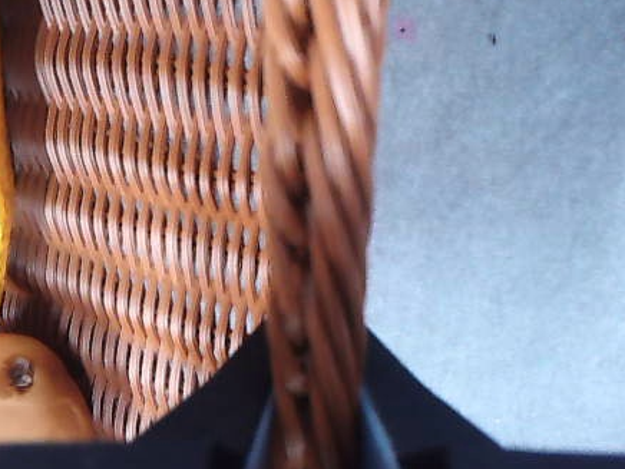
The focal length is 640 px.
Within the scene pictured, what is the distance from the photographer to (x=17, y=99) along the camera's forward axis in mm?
209

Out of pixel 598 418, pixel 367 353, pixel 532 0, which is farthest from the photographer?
pixel 598 418

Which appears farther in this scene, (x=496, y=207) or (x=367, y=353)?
(x=496, y=207)

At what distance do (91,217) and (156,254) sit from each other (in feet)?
0.090

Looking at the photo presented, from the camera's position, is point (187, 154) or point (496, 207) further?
point (496, 207)

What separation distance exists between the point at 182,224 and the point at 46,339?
76 millimetres

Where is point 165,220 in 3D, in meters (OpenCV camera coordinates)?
(-0.043, -0.004, 0.188)

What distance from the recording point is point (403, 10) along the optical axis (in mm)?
269

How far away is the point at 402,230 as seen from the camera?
0.977ft

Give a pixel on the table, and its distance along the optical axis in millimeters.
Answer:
[566, 214], 276 millimeters

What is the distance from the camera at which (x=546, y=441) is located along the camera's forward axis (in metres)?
0.309

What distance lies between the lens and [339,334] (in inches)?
3.67

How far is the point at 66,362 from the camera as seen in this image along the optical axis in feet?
0.725

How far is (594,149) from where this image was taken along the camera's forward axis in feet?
0.872

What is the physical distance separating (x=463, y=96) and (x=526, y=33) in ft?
0.115

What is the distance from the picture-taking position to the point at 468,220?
11.35 inches

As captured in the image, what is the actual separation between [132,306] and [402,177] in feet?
0.458

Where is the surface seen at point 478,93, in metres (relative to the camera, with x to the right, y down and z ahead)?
(0.070, -0.060, 0.271)
